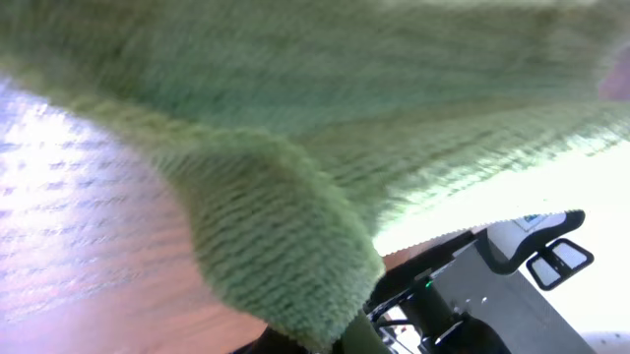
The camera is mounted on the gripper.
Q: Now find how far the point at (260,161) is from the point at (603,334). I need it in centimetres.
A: 371.3 cm
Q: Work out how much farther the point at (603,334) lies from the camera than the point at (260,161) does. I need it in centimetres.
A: 253.8 cm
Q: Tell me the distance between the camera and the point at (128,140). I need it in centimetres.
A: 6.6 cm
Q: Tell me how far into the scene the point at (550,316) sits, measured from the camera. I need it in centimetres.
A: 269.0 cm
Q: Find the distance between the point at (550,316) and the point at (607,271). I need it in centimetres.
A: 57.0 cm
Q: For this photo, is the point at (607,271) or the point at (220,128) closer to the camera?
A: The point at (220,128)
